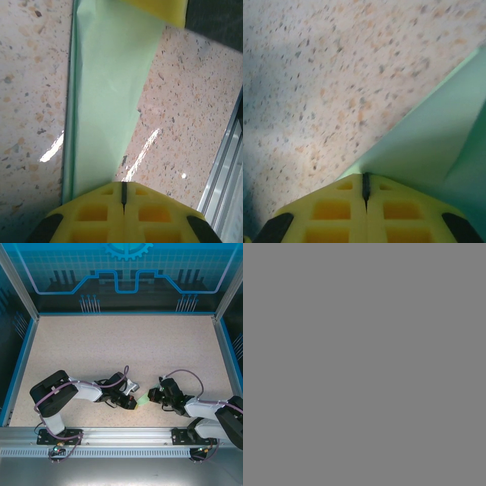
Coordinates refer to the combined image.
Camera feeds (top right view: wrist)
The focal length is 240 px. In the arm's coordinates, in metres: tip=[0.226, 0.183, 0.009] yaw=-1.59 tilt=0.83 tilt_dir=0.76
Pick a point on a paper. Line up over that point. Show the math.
Paper: at (454, 133)
Spot straight below the gripper: (374, 185)
Gap right in the picture ~ 0.034 m
Gap up in the picture ~ 0.021 m
Picture right, in the arm's axes = (cos(yaw), sin(yaw)) = (cos(-1.59), sin(-1.59)) = (-0.019, -1.000)
Picture up, in the arm's axes = (-sin(yaw), cos(yaw)) = (1.000, -0.019)
Move = gap right * picture right + gap up * picture up = 0.034 * (-0.019, -1.000) + 0.021 * (1.000, -0.019) = (0.020, -0.034) m
Target = tip + move = (0.226, 0.183) + (0.020, -0.034) = (0.246, 0.149) m
Distance to move = sqrt(0.020**2 + (-0.034)**2) = 0.039 m
Lined up to begin with (within 0.02 m)? 0.039 >= 0.02, so no
